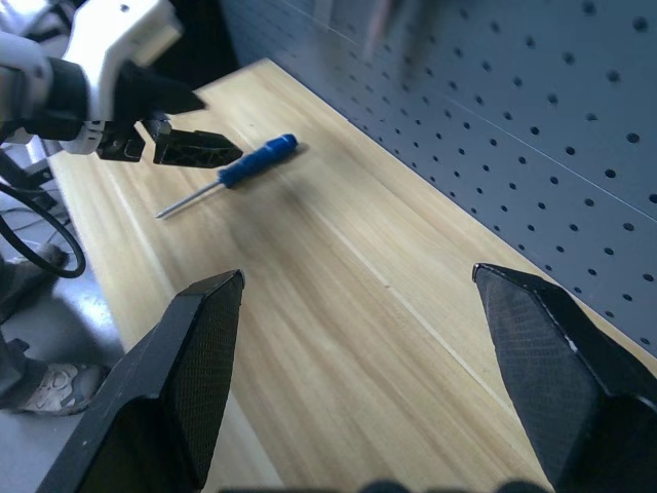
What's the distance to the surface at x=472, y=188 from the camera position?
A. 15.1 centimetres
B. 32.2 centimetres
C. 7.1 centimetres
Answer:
B.
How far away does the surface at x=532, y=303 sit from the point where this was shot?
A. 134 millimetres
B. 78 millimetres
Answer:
B.
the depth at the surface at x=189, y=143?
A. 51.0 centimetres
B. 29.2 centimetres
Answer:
B.
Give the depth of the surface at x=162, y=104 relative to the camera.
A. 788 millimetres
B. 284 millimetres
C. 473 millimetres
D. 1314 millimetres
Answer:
B.
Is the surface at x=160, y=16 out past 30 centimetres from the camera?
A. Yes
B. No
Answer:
B.
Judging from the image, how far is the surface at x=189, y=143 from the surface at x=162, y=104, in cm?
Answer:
3.2 centimetres
